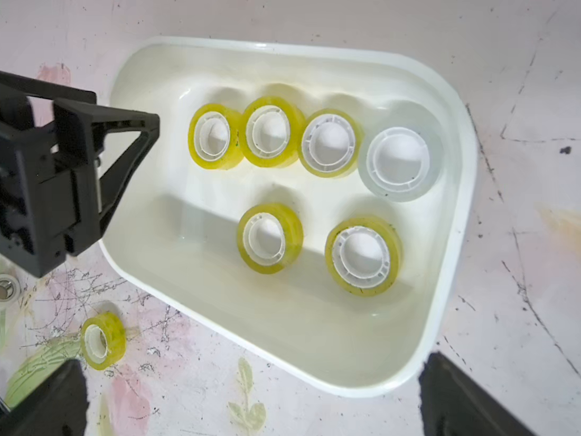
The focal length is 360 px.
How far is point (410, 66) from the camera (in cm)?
16.7
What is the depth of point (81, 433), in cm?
9.3
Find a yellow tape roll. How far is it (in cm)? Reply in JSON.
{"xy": [270, 231], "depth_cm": 27.4}
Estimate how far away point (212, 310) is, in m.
0.234
